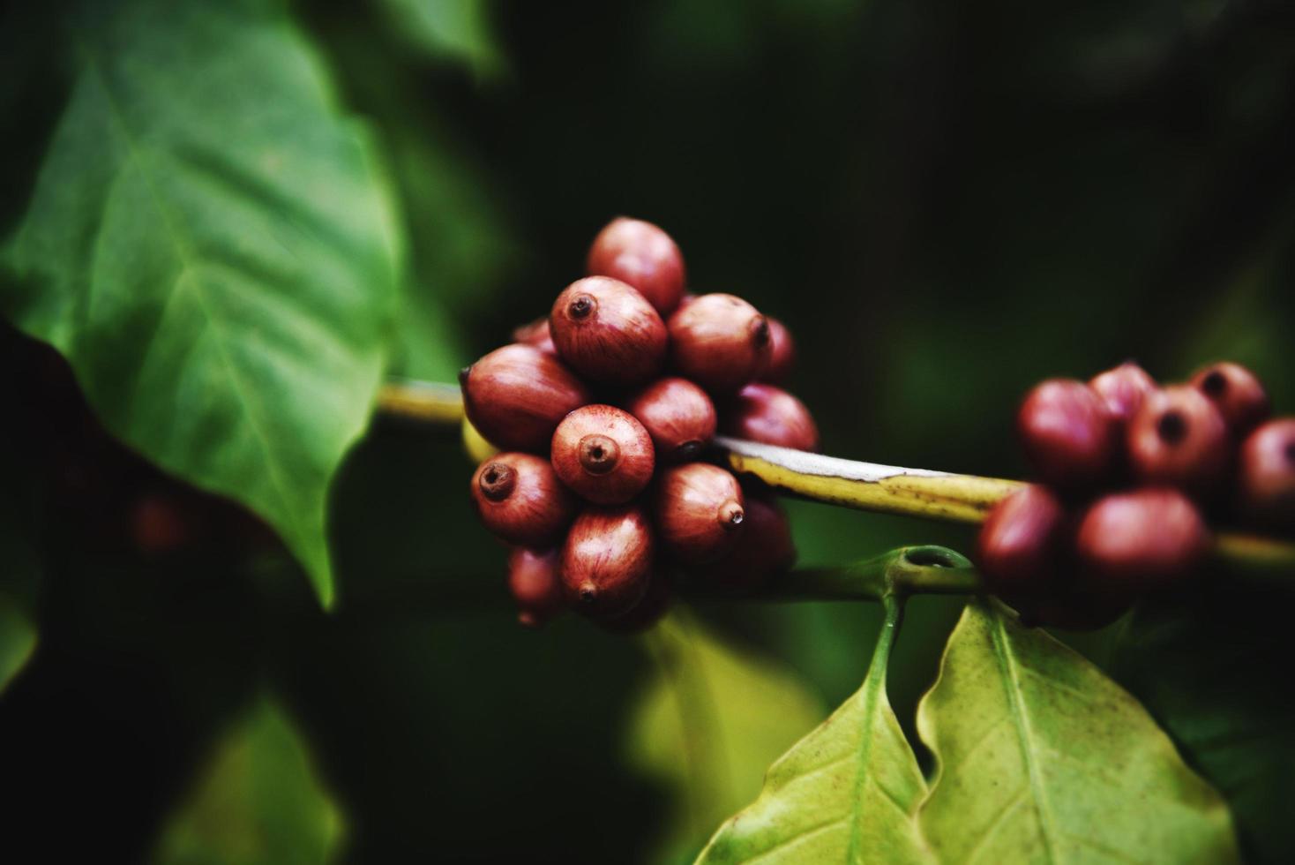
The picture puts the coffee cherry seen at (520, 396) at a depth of 13.6 centimeters.
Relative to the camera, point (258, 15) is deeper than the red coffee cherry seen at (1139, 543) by 7.5 centimeters.
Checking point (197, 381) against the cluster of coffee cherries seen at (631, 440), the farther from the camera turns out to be point (197, 381).
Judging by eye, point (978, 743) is 13.3 centimeters from the camera.
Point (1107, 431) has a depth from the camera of 12.2 centimeters.
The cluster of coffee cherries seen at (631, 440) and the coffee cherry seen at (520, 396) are 1.5 centimeters apart.
